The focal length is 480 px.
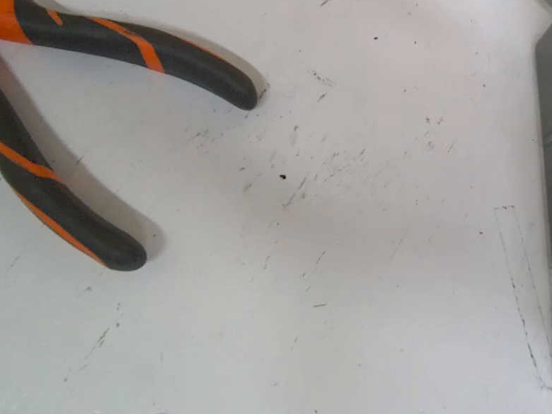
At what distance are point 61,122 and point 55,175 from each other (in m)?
0.03

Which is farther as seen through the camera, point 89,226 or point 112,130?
point 112,130

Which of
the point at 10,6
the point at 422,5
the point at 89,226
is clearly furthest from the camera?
the point at 422,5

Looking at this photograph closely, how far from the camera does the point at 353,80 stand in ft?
0.81

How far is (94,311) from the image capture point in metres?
0.23

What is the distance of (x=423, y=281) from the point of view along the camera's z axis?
0.22m

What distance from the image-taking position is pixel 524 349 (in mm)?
215

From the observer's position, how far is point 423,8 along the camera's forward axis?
10.02 inches

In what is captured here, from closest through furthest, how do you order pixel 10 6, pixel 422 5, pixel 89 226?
pixel 89 226 → pixel 10 6 → pixel 422 5

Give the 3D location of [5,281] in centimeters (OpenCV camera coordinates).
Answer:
(-9.9, 2.6, 22.9)

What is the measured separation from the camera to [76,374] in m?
0.22

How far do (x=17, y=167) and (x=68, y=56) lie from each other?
0.193ft

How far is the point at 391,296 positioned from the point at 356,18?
0.14 meters

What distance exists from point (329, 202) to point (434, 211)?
0.175 feet

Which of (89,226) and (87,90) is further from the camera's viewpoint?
(87,90)

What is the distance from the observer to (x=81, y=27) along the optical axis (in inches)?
9.11

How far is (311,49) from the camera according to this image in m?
0.25

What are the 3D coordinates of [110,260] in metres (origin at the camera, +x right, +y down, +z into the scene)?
(-0.058, 0.019, 0.212)

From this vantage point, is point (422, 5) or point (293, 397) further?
point (422, 5)

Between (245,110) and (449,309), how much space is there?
0.13 m

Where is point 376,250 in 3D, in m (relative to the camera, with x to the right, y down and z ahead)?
(0.049, 0.020, 0.227)

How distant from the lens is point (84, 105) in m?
0.24
